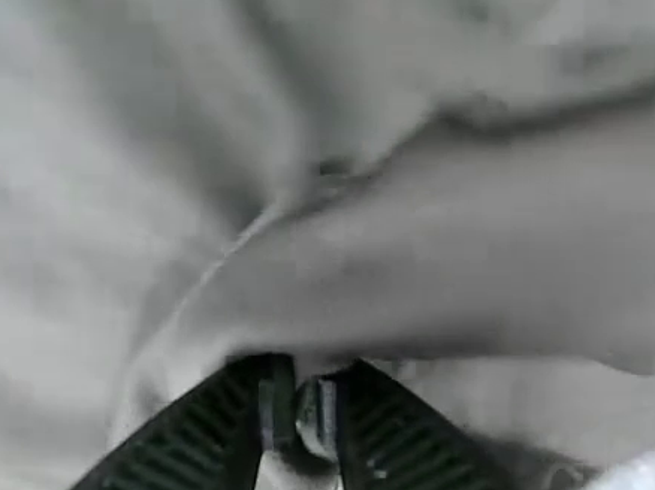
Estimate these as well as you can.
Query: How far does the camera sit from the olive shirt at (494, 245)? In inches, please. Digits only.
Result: 5.4
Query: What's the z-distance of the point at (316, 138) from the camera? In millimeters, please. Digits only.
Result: 137
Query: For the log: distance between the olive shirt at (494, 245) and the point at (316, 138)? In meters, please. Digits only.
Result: 0.042
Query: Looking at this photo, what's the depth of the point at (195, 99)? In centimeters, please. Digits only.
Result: 13.4
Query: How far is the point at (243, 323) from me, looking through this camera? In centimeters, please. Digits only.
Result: 14.3
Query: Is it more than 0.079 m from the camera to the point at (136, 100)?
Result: Yes.
